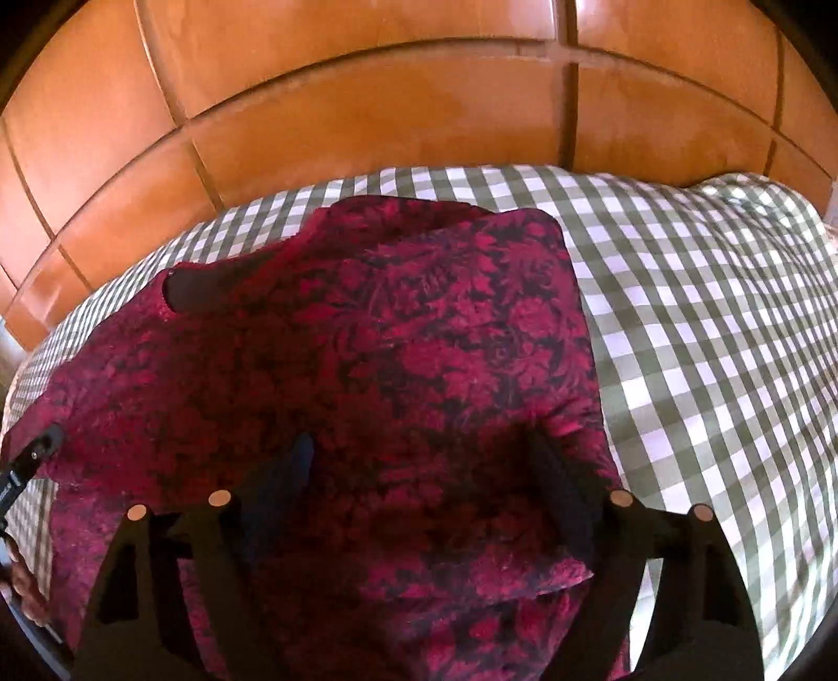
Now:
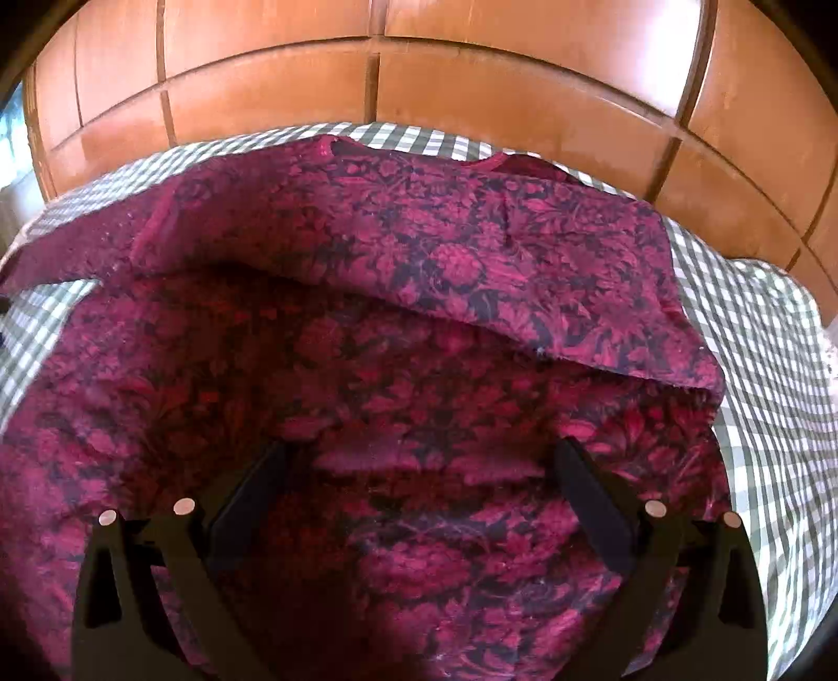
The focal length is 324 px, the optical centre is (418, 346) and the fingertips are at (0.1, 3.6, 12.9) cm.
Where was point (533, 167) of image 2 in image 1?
[351, 220]
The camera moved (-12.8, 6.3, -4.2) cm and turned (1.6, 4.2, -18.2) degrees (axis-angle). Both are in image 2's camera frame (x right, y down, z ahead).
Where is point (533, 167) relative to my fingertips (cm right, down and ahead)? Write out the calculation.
Match in image 1: (351, 220)
Lens distortion: too large to triangulate
Depth ≈ 23.5 cm
Right of the camera ≈ 9.9 cm
Down from the camera ≈ -15.4 cm
Offset = (right, down, depth) − fingertips = (9.9, -15.4, 23.5) − (0.1, 3.6, 12.9) = (9.8, -19.0, 10.6) cm
If I closed now, would that point be between the fingertips? no
